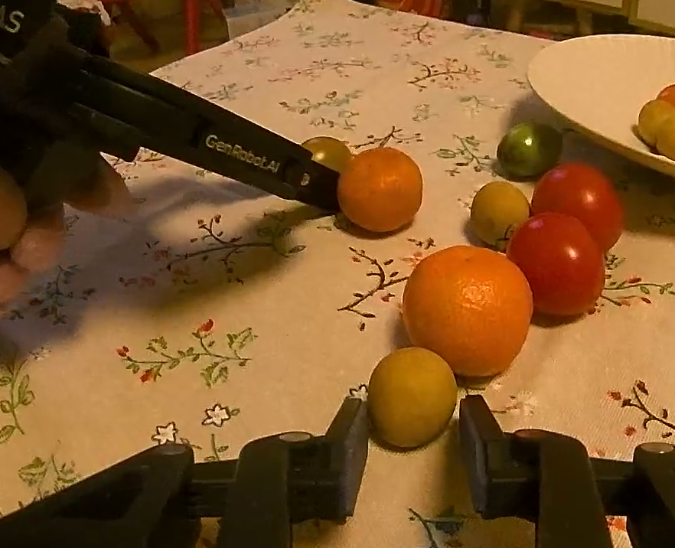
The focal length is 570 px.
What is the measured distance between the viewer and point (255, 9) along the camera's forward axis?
4.927 feet

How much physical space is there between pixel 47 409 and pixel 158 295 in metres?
0.07

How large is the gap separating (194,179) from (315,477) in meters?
0.24

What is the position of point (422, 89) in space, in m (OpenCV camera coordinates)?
(0.054, -0.123, 0.363)

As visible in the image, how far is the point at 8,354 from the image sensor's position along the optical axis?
8.22 inches

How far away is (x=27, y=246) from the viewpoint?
0.539 ft

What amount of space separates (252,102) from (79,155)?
0.22 metres

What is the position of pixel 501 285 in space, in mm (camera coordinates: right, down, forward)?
(49, 3, 165)

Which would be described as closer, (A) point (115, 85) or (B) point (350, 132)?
(A) point (115, 85)

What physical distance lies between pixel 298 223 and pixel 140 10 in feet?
6.24

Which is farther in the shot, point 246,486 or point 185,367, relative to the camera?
point 185,367

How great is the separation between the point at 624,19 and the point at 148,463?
1.32 m

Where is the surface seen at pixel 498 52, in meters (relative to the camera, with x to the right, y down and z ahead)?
(0.121, -0.174, 0.408)

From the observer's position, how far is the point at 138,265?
24.7 cm

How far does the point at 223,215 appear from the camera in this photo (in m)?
0.27

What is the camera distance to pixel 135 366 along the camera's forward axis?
19.9 centimetres

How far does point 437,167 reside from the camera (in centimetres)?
28.2

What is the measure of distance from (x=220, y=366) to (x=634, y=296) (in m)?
0.15

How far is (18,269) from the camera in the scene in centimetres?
16.9

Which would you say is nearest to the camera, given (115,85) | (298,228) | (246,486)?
(246,486)

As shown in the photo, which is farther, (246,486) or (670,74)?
(670,74)

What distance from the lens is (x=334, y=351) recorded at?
196 millimetres

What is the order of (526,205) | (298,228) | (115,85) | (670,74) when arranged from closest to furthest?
(115,85)
(526,205)
(298,228)
(670,74)
